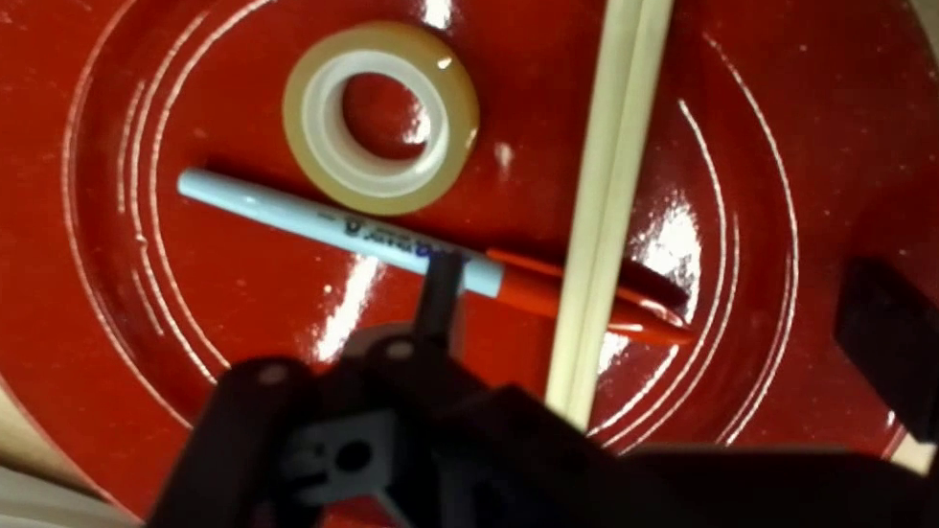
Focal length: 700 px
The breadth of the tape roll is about 4.6 centimetres.
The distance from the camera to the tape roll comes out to 17.2 centimetres.
